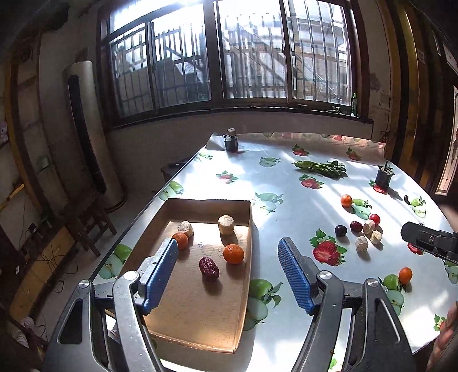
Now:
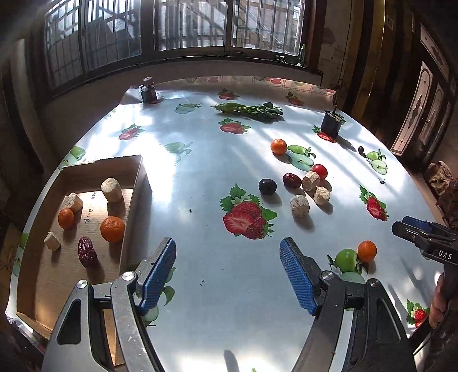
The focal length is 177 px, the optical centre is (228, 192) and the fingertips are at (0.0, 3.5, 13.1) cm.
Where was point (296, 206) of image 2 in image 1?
[359, 244]
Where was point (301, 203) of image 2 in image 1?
[363, 242]
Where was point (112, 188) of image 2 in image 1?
[230, 223]
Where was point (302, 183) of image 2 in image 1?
[363, 228]
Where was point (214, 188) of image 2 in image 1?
[304, 231]
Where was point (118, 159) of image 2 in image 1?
[230, 201]
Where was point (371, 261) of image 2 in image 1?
[408, 283]
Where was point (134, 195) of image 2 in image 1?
[250, 231]
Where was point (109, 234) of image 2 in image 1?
[232, 257]
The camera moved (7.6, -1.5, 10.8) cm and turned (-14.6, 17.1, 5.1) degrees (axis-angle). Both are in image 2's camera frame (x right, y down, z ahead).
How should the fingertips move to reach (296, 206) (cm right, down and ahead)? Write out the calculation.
Same point in image 1: (359, 244)
Lens distortion: too large to triangulate
Depth by eye: about 23.0 cm
Right of the camera: about 9.4 cm
Down from the camera: about 1.9 cm
From the fingertips = (right, down, depth) - fingertips = (9.4, 1.9, 23.0) - (0.0, 3.5, 13.1) = (9.4, -1.6, 9.9) cm
Between the fingers? no
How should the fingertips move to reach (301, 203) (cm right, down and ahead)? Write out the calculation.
Same point in image 1: (363, 242)
Lens distortion: too large to triangulate
Depth by eye: about 22.7 cm
Right of the camera: about 10.0 cm
Down from the camera: about 1.5 cm
From the fingertips = (right, down, depth) - fingertips = (10.0, 1.5, 22.7) - (0.0, 3.5, 13.1) = (10.0, -2.0, 9.6) cm
Between the fingers? no
